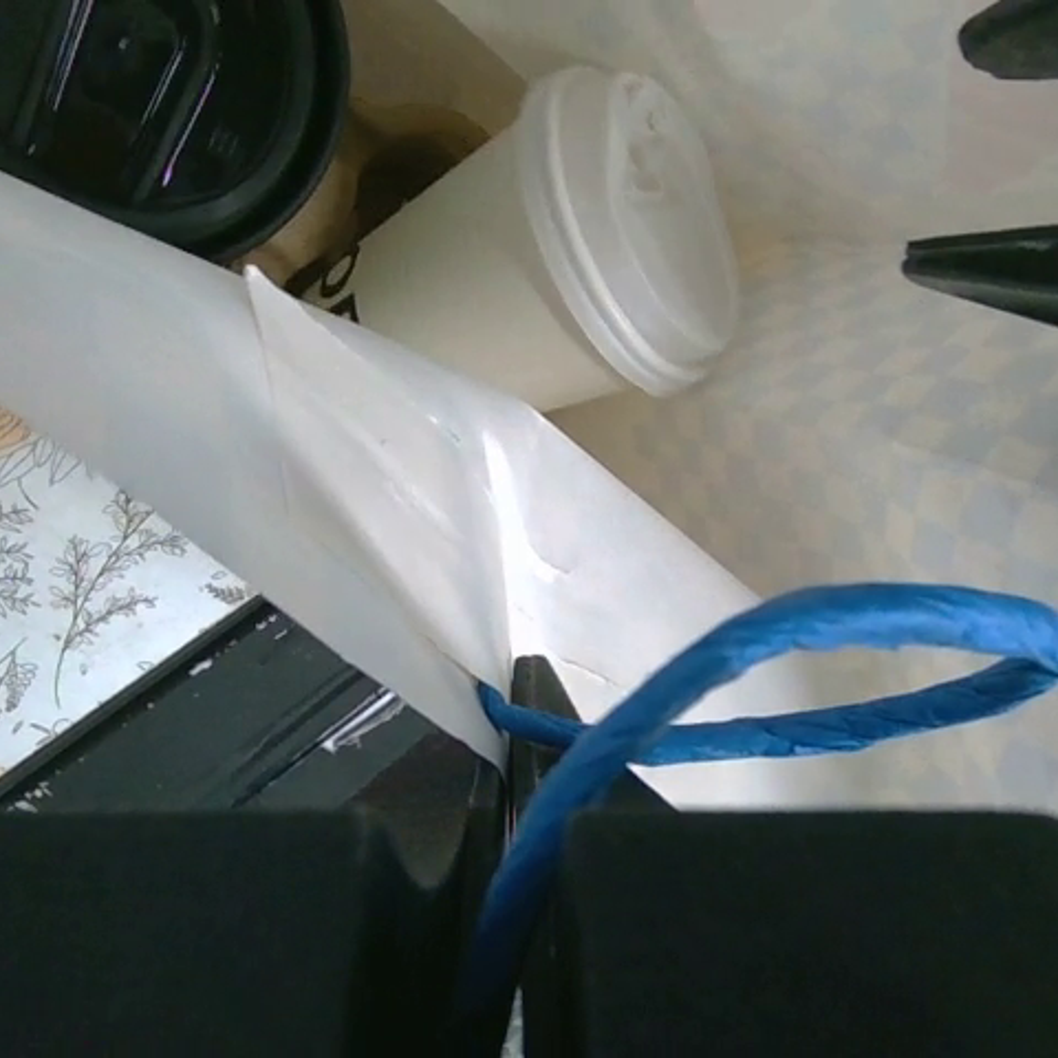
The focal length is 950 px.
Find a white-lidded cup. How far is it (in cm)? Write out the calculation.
Pixel: (547, 274)
Edge pixels: (460, 166), (665, 393)
Size in the image = √((665 − 460)² + (393 − 166)²) = 306 px
Real size ≈ 8.2 cm
Distance from the camera = focal length × real size / size in the image = 950 × 8.2 / 306 = 25.5 cm
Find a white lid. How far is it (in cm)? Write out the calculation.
Pixel: (611, 153)
Edge pixels: (585, 69), (675, 391)
Size in the image = √((675 − 585)² + (391 − 69)²) = 334 px
Real size ≈ 8.5 cm
Distance from the camera = focal length × real size / size in the image = 950 × 8.5 / 334 = 24.2 cm
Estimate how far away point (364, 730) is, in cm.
40.8
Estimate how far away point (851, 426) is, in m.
0.224
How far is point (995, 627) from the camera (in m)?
0.081
